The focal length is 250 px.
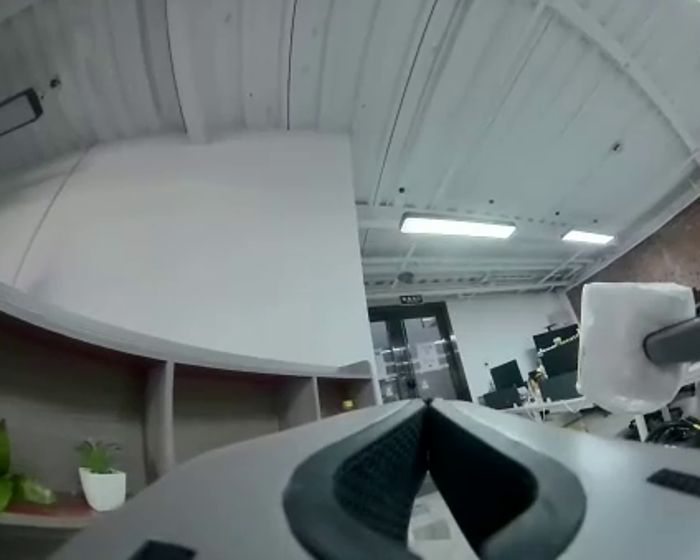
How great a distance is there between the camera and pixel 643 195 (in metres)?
1.902

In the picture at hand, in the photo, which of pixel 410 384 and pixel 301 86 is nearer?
pixel 301 86

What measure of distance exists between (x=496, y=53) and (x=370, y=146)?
3.616ft

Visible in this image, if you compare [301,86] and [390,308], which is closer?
[301,86]

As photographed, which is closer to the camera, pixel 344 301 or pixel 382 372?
pixel 344 301

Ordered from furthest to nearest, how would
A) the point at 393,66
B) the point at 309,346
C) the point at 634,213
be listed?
the point at 634,213
the point at 393,66
the point at 309,346

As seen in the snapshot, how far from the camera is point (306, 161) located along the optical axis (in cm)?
149.3

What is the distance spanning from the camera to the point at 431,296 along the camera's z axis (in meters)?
3.893

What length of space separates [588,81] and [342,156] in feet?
6.577

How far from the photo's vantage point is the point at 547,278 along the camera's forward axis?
11.931 feet

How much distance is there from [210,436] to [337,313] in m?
0.638

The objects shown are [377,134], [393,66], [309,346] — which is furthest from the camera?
[377,134]

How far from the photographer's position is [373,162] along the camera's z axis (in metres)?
1.916

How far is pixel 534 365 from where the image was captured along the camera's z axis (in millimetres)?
3387

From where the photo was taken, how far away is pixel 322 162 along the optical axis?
1500mm

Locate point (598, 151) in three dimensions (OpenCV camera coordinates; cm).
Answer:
(239.9, -136.3, 153.0)

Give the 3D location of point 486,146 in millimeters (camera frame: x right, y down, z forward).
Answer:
(1080, -1147, 1715)

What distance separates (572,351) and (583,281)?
10.720ft

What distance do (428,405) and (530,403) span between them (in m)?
3.163

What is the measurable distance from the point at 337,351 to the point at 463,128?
5.967ft

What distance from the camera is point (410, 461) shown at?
0.086m

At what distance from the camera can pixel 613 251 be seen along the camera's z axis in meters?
2.941

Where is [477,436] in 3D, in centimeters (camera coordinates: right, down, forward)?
(3.9, 5.3, 6.6)
